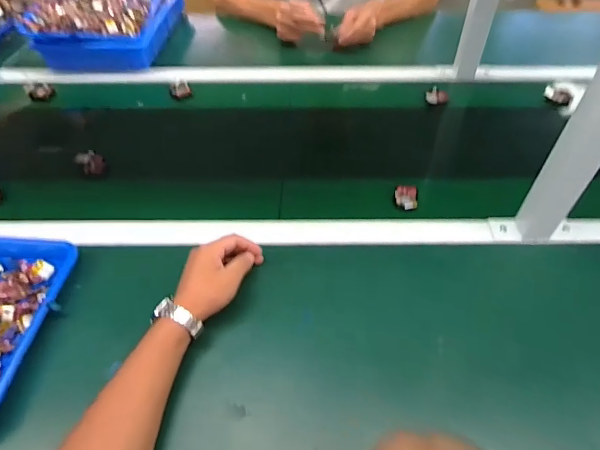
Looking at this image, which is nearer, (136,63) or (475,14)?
(475,14)

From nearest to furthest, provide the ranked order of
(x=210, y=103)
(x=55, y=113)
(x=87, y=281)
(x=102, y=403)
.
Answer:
1. (x=102, y=403)
2. (x=87, y=281)
3. (x=210, y=103)
4. (x=55, y=113)

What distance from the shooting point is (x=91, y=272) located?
0.565 m

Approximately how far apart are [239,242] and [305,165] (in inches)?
32.48

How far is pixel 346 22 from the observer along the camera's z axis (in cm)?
87.7

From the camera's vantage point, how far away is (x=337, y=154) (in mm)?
1253

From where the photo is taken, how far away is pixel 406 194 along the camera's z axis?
0.626 m

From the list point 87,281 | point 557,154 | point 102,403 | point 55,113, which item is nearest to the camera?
point 102,403

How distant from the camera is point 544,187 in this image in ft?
1.706

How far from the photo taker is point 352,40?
88.1cm

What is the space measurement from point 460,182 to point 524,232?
0.434 ft

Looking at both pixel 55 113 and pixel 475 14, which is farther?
pixel 55 113

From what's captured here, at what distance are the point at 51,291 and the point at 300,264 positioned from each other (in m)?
0.320

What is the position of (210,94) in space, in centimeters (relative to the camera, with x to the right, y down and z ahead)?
(-17.6, -26.1, 82.4)

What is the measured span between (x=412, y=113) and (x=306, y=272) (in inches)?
24.65

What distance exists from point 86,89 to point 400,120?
75.5 centimetres

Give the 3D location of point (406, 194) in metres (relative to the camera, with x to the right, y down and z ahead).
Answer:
(0.167, -0.048, 0.626)

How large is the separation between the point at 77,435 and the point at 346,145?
0.996m

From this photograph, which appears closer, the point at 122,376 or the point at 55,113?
the point at 122,376

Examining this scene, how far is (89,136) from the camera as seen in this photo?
1162 mm

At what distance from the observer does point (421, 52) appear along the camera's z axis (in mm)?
989

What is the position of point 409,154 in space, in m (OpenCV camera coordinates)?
(0.295, -0.190, 1.081)

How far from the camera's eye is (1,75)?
0.886 metres
